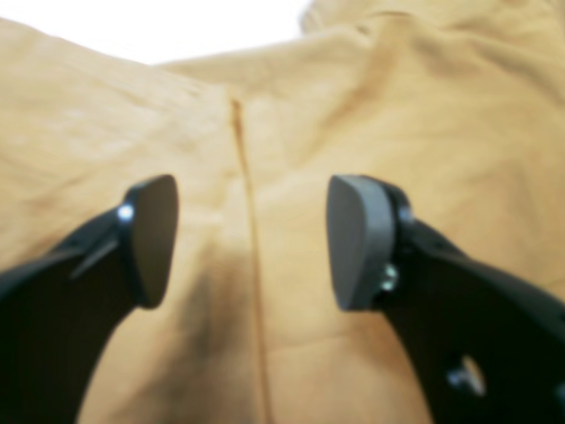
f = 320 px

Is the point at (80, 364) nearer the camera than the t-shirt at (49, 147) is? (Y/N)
Y

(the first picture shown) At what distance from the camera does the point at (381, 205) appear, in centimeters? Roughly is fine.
8 centimetres

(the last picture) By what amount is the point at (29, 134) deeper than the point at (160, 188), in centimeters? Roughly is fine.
9 centimetres

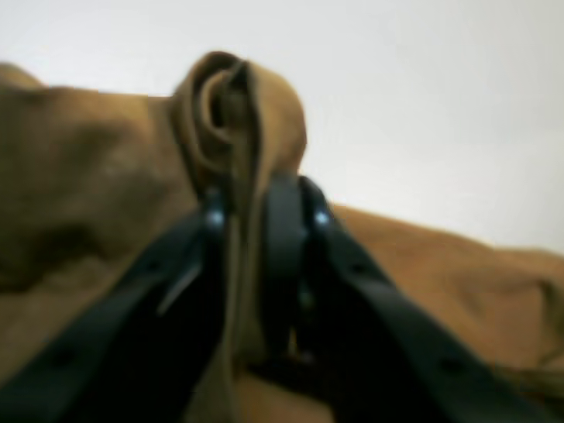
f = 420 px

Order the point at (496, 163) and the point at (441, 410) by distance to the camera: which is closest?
The point at (441, 410)

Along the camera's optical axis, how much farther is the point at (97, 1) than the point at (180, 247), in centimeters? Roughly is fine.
13 centimetres

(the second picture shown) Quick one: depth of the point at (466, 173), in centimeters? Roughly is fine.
29 centimetres

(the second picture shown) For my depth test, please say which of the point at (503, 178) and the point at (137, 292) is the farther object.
The point at (503, 178)

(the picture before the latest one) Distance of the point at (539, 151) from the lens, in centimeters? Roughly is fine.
21 centimetres

